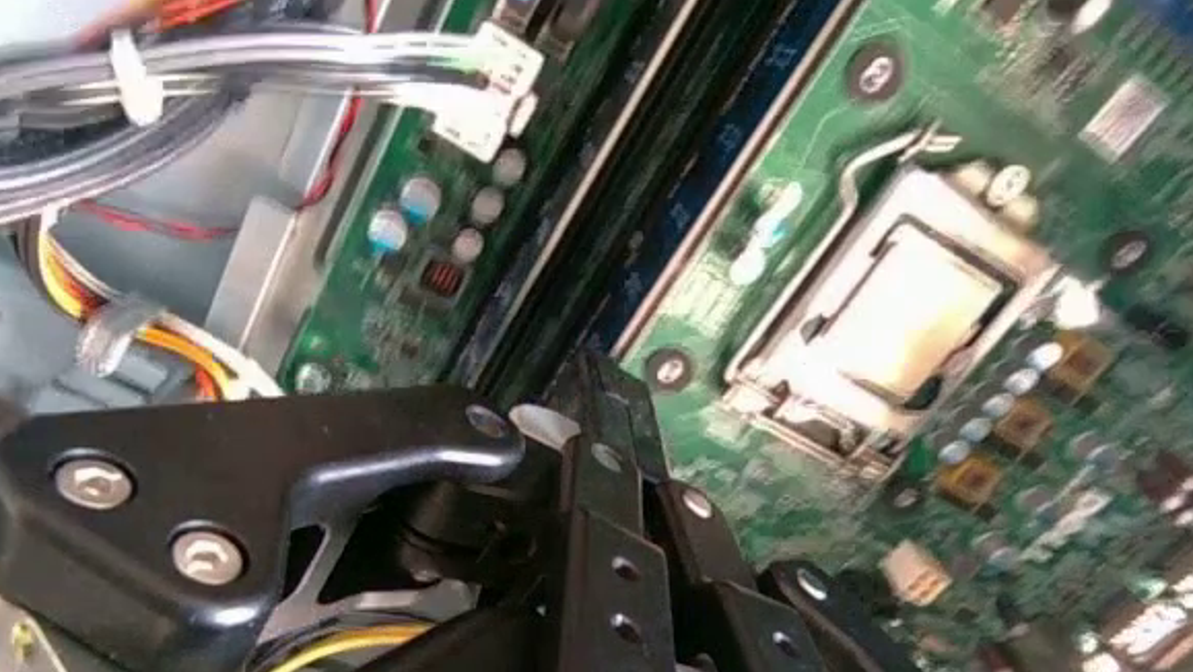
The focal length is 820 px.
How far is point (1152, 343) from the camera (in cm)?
19.7
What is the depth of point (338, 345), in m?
0.19
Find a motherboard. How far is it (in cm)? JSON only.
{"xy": [915, 339], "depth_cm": 18.9}
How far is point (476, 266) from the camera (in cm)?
17.7
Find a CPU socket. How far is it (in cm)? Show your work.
Position in the image: (915, 291)
Edges: (789, 438), (984, 208)
Apparent span = √((984 - 789)² + (438 - 208)²) = 302 px
Real span ≈ 6.7 cm
Distance = focal length × real span / apparent span = 820 × 6.7 / 302 = 18.2 cm
